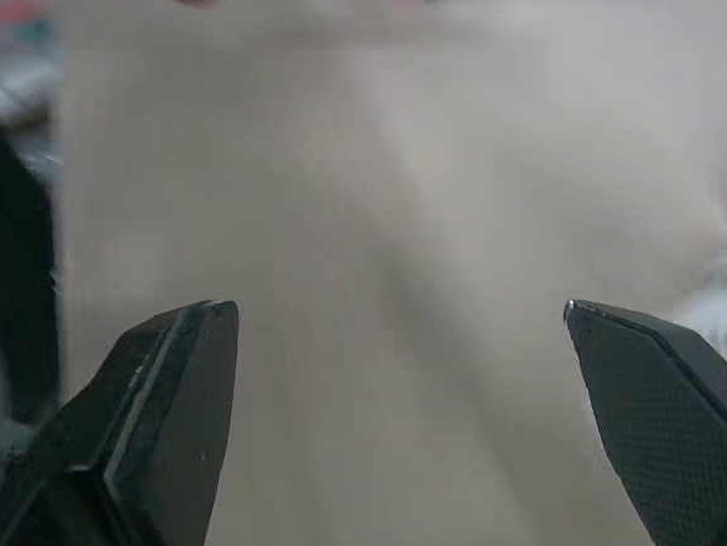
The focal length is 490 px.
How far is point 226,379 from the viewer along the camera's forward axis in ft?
0.29

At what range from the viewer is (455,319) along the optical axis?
18.0cm

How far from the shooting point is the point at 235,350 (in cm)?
9.6

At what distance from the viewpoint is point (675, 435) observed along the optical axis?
0.07 metres

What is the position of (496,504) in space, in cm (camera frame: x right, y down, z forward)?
(3.2, 5.6, 11.9)

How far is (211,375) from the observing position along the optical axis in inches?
3.10

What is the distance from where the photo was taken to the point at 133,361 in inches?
2.61

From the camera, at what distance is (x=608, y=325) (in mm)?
87

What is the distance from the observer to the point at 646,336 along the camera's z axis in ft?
0.25

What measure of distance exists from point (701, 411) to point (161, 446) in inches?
2.68

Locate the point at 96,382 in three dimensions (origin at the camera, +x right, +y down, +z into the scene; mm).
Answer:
(-35, 14, 63)

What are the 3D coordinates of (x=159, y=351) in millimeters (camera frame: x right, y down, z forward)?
(-28, 11, 68)

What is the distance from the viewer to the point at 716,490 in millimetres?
61

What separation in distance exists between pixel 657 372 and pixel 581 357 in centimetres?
2.5
